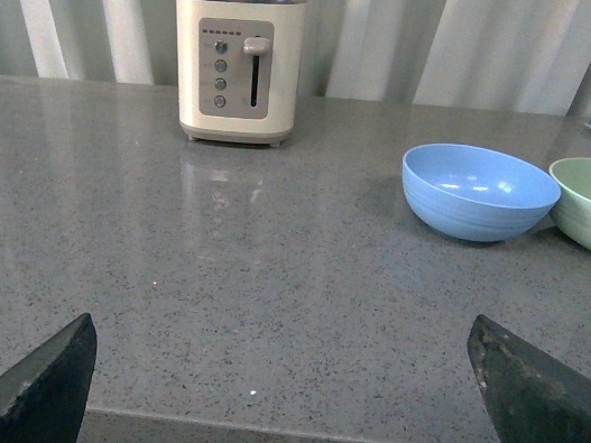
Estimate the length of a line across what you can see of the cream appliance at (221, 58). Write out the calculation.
Real size ≈ 14.0 cm
Edges: (179, 56), (299, 64)
Size in the image = √((299 − 179)² + (64 − 56)²) = 120 px
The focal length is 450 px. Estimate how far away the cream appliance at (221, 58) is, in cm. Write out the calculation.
Distance from the camera = focal length × real size ÷ size in the image = 450 × 14.0 ÷ 120 = 52.5 cm
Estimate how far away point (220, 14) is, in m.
0.49
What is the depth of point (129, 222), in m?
0.42
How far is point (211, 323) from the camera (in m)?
0.31
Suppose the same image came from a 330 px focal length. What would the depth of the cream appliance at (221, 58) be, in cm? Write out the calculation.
Distance from the camera = focal length × real size ÷ size in the image = 330 × 14.0 ÷ 120 = 38.5 cm
